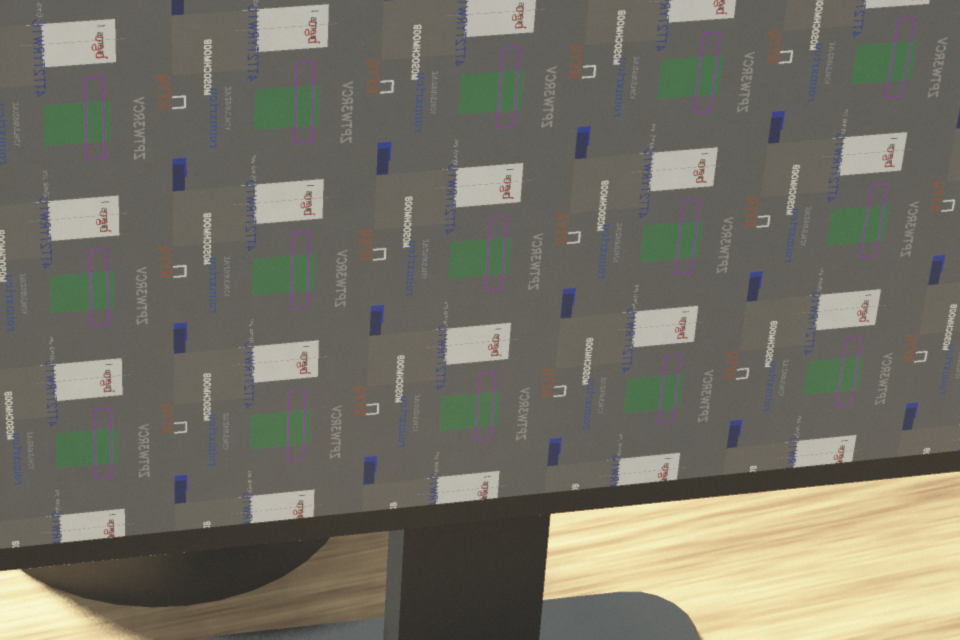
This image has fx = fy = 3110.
How far is the spot at pixel (481, 543) from me, looking through this camera?
about 114.5 cm
The spot at pixel (568, 521) and the spot at pixel (813, 470): which of them is farther from the lens?
the spot at pixel (568, 521)
is the spot at pixel (1, 577) behind the spot at pixel (193, 195) depth-wise
(yes/no)
yes
Estimate how far from the lens the spot at pixel (927, 31) is.
about 103.2 cm
The spot at pixel (481, 543) to the spot at pixel (813, 470), how far?
about 12.5 cm
Can you tell how far the spot at pixel (480, 555) is from the camera?
about 114.9 cm
Estimate the distance that separates the spot at pixel (568, 521) and the spot at pixel (193, 195).
about 37.3 cm
